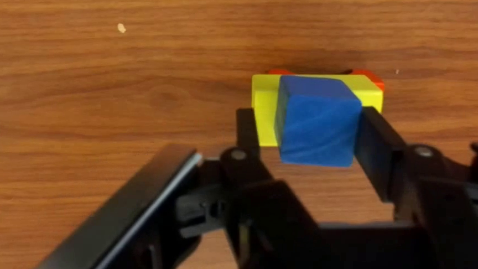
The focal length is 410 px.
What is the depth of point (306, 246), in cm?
8.0
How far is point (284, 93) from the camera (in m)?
0.175
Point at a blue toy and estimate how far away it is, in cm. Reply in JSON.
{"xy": [320, 107], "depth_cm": 16.2}
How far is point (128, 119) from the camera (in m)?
0.264
